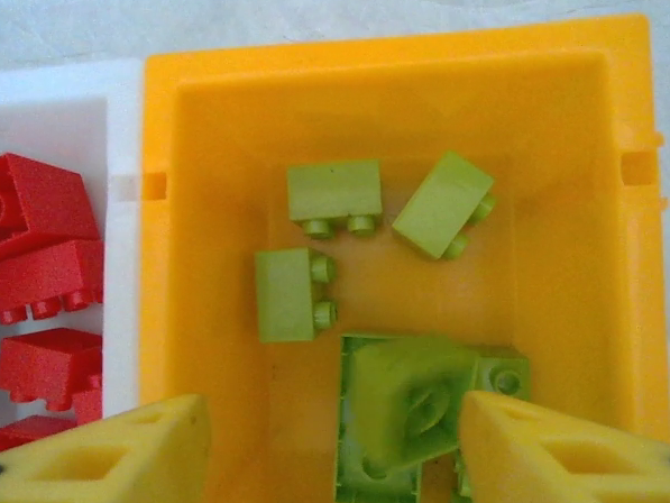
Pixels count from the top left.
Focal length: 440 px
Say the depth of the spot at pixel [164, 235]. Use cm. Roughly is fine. 11 cm
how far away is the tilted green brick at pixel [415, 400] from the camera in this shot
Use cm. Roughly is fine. 14 cm
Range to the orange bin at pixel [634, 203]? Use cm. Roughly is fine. 9 cm
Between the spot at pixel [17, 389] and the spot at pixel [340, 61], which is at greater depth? the spot at pixel [17, 389]
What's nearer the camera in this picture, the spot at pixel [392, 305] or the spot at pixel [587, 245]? the spot at pixel [587, 245]
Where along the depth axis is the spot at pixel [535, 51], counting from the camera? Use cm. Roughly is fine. 10 cm
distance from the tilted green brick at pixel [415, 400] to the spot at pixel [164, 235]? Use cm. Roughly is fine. 9 cm
